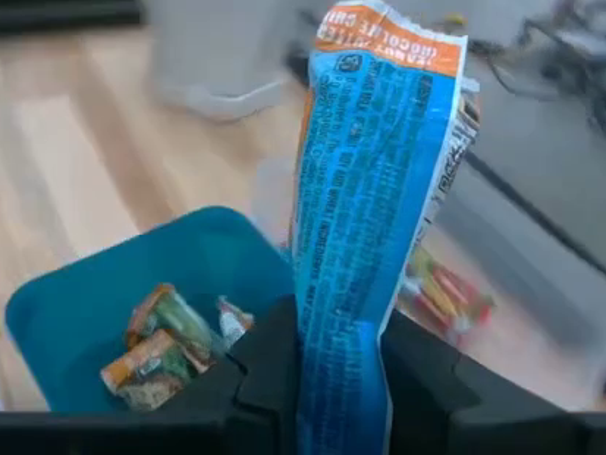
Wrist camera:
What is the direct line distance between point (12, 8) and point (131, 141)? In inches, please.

9.2in

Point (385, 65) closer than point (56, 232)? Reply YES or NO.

YES

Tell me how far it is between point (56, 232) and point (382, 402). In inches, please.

11.8in

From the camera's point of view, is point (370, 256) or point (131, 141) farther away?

point (131, 141)

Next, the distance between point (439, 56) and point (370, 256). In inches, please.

1.5in

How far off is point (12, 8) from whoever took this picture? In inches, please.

18.8in

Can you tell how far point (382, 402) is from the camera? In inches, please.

3.2in

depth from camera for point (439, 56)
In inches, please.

3.5in

